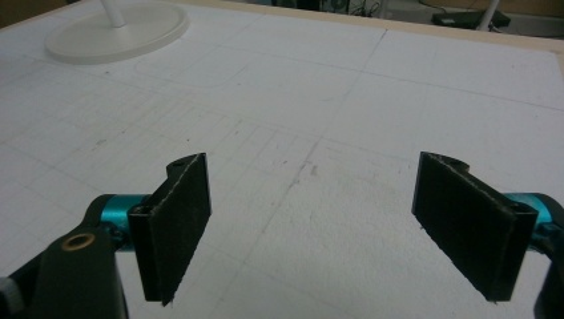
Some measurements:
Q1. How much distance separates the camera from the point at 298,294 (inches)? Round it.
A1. About 6 in.

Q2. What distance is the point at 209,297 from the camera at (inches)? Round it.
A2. 7 in.

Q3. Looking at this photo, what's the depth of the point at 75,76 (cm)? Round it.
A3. Its depth is about 36 cm.

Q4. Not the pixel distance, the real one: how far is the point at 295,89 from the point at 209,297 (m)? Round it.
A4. Roughly 0.22 m in a straight line.

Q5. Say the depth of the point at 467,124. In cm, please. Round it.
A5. It's about 26 cm away.

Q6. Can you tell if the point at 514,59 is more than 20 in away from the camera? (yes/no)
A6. No

